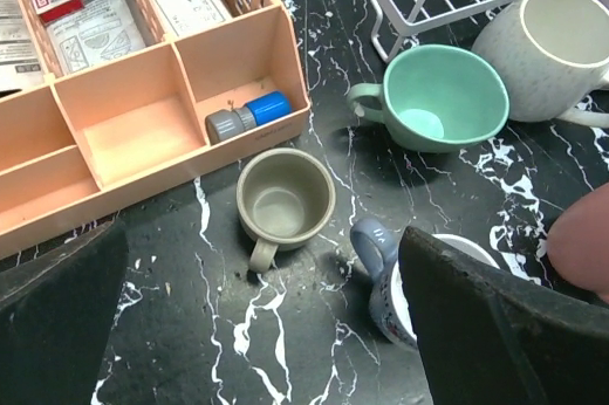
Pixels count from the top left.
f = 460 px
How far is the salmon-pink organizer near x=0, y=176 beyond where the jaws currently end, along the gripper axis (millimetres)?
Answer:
103 mm
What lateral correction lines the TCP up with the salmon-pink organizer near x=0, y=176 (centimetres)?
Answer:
16.8 cm to the left
